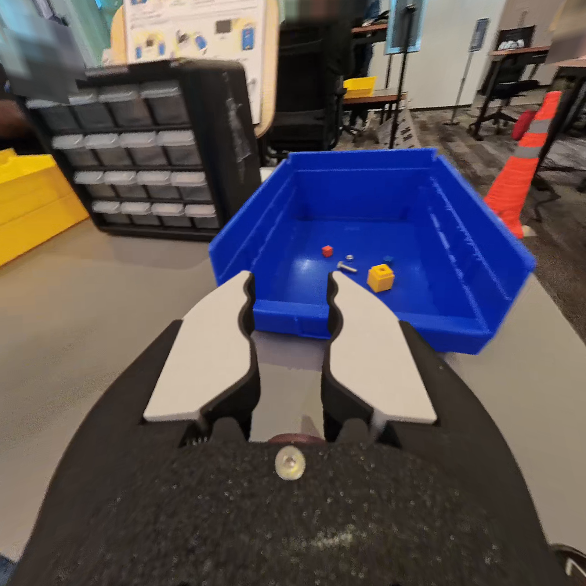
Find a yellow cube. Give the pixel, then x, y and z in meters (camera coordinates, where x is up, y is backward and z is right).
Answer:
(380,277), at (0.016, -0.266, 0.094)

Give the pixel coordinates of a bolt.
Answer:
(346, 267)

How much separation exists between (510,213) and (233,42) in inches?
69.80

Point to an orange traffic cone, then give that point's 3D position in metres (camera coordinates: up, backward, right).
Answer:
(520, 171), at (0.685, -1.385, 1.280)

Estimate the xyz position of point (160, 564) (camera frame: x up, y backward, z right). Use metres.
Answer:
(-0.042, -0.038, -0.020)

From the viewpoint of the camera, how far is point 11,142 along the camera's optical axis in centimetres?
94.4

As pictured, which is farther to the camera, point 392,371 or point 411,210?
point 411,210

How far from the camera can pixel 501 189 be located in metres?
1.467

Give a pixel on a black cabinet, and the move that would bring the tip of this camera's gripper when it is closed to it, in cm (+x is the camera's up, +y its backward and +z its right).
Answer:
(142,158), offset (17.6, -19.8, -20.7)

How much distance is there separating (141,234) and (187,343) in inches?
16.65

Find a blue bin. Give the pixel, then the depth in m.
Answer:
(494, 253), 0.178 m

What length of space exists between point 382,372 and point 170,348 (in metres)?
0.067

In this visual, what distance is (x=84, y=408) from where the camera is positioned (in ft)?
0.676

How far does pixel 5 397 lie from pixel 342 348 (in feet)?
1.034

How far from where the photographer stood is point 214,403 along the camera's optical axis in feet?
0.209

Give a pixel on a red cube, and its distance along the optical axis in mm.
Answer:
(327, 251), 333 mm

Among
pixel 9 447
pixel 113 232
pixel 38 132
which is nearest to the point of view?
pixel 9 447

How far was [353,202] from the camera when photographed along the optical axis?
1.334 ft

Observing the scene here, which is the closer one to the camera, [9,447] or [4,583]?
[4,583]

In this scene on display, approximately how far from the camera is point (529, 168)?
1.370 meters

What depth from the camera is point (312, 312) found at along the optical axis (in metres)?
0.198

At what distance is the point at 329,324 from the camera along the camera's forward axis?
0.348 feet

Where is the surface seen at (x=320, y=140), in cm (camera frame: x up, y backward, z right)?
(106.8, -171.9, 19.1)
